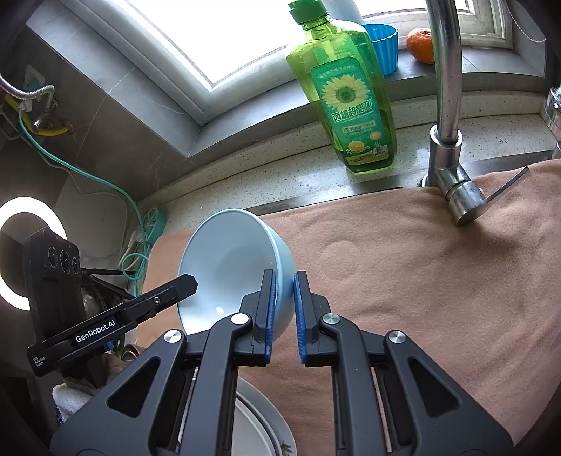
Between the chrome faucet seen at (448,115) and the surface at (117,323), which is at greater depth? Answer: The more distant is the chrome faucet seen at (448,115).
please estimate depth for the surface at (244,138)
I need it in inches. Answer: Around 14.3 in.
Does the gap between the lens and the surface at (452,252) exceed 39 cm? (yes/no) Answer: No.
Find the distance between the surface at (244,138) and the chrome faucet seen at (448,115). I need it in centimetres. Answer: I'd say 32.3 cm.
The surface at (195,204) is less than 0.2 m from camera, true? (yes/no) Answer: No.
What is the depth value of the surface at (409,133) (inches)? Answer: Its depth is about 10.7 in.
